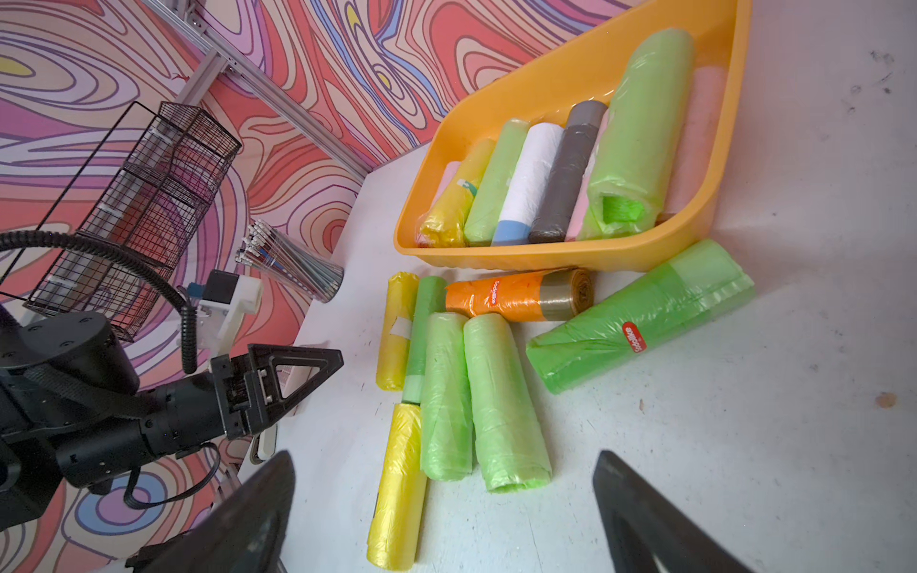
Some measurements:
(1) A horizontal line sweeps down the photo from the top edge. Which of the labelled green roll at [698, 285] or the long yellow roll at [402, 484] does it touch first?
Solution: The labelled green roll.
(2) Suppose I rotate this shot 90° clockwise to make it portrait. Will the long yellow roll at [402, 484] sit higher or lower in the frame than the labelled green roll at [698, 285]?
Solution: Higher.
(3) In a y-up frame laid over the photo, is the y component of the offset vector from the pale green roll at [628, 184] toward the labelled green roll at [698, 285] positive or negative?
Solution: Negative.
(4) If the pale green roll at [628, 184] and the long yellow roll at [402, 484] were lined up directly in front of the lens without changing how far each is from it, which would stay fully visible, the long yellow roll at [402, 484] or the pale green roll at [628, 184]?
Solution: The pale green roll.
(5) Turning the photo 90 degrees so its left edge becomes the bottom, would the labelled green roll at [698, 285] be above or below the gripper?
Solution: Above.
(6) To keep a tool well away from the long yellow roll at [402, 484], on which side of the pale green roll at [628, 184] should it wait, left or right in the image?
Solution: Right.
